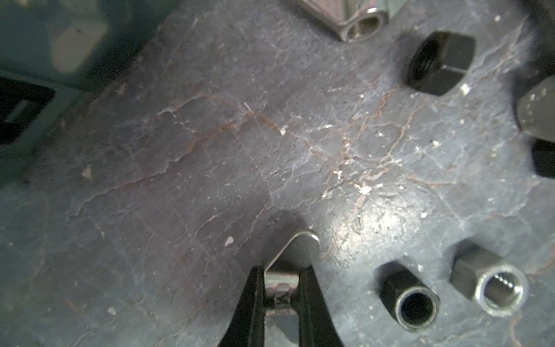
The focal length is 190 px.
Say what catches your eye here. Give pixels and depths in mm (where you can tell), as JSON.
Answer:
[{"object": "silver wing nut", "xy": [297, 249]}, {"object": "black hex nut", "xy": [438, 63], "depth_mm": 73}]

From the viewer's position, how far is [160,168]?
95 mm

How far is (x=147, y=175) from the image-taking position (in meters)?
0.095

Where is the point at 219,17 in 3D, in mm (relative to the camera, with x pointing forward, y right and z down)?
(89, -28, -65)

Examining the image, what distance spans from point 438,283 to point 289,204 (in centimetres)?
8.5

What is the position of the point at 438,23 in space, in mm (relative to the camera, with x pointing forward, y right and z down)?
(89, 73, -62)

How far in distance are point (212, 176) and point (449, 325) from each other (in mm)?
142

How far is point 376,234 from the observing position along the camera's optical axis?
3.82 inches

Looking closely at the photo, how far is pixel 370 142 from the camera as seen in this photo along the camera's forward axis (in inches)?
3.68

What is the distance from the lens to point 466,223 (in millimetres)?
96

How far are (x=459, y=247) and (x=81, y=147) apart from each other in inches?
7.59

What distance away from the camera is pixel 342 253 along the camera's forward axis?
98mm

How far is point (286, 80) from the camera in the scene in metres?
0.091

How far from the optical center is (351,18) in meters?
0.076

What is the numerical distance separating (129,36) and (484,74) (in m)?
0.161

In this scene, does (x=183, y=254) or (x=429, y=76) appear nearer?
(x=429, y=76)

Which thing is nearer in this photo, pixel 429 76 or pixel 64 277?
pixel 429 76

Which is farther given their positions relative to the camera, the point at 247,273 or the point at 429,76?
the point at 247,273
